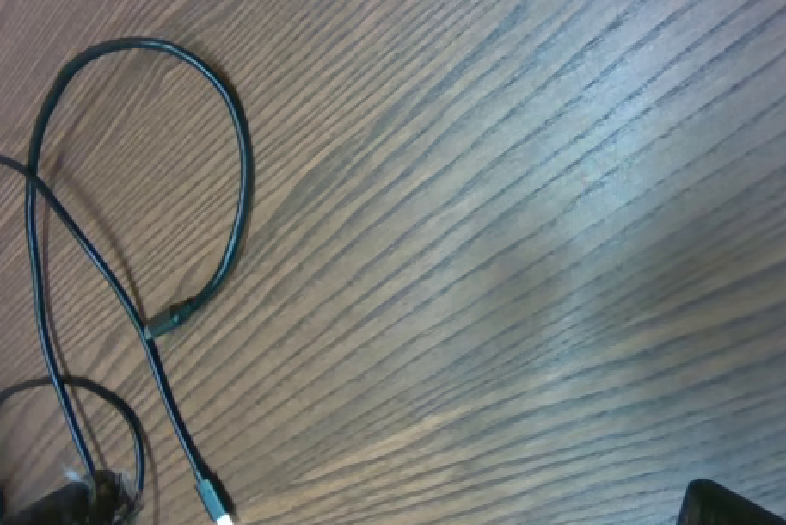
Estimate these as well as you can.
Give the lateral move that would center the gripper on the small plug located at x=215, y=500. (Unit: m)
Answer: 0.107 m to the left
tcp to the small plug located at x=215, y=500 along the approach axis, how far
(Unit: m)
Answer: 0.157 m
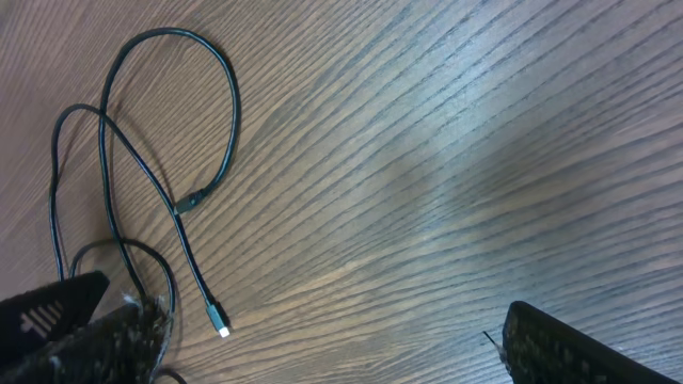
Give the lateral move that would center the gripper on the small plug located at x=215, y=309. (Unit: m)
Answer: 0.109 m to the left
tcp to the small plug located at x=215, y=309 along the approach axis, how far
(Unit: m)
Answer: 0.158 m
